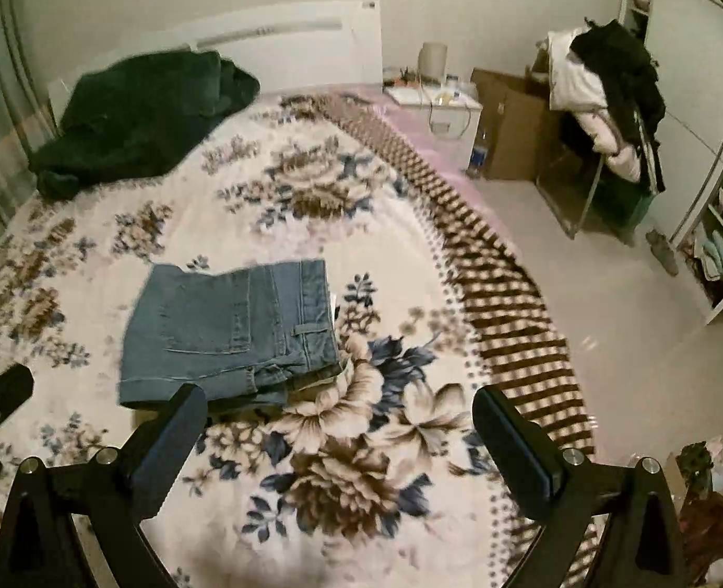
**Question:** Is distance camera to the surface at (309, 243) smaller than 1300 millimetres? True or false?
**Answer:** True

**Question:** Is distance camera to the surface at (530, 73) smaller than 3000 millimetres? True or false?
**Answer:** True

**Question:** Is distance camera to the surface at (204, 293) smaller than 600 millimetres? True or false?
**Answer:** True

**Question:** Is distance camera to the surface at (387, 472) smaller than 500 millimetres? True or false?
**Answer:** True

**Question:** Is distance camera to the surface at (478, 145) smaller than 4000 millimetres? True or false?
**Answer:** True

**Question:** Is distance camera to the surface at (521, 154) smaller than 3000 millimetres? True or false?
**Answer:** True

